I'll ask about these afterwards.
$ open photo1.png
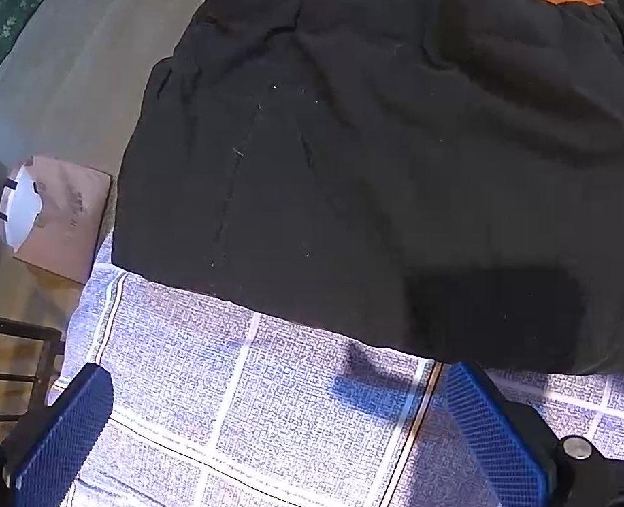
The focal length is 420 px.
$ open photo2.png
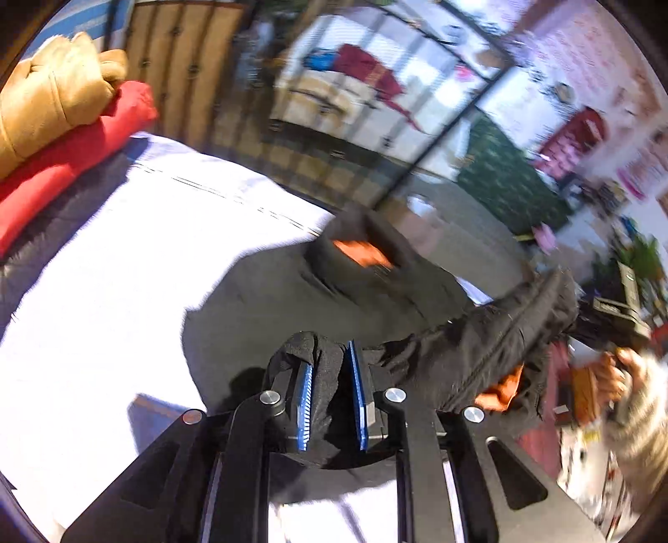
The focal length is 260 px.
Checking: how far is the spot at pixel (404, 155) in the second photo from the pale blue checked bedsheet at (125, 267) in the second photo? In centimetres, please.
135.0 cm

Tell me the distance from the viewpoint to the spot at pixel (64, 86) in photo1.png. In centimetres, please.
132.6 cm

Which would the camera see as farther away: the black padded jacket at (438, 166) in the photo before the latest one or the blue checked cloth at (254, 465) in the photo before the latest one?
the blue checked cloth

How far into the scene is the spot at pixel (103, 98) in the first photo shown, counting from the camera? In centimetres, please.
123.8 cm

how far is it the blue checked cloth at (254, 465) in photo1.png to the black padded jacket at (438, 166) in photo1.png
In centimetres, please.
30.8 cm

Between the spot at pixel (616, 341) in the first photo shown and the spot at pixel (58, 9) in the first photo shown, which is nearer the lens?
the spot at pixel (616, 341) in the first photo shown

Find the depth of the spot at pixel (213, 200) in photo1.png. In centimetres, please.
26.5 cm

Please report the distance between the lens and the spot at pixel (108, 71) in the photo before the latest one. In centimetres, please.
127.4 cm

